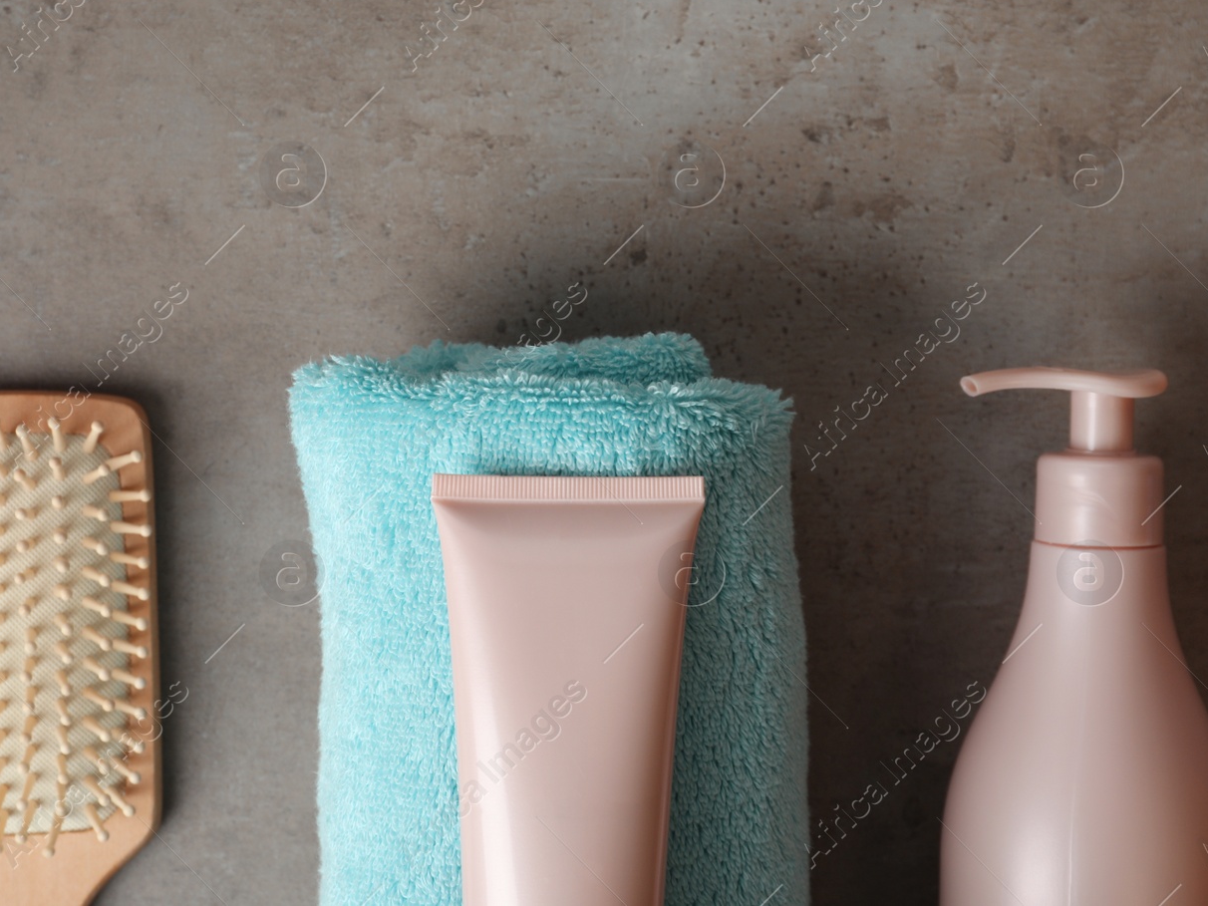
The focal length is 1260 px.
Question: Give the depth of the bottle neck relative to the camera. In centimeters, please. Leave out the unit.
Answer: 30.3

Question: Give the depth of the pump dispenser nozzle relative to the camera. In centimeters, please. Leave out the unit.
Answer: 30.5

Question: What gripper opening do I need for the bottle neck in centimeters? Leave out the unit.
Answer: 3.1

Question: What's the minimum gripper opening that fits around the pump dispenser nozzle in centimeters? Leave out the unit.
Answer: 4.7

